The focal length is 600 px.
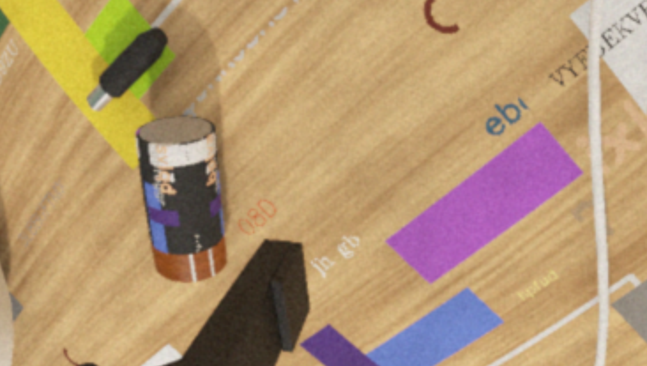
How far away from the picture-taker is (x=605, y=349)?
249mm

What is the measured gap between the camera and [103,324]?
0.32 metres

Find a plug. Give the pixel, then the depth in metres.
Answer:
(128,68), 0.233 metres

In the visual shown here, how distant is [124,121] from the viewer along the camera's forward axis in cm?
25.9

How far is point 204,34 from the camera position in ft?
0.76

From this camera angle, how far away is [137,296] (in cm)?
30.3

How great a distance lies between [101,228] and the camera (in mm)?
289

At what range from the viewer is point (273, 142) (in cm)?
24.5

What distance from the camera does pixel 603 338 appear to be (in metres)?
0.25

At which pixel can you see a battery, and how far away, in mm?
[182, 197], 230 mm
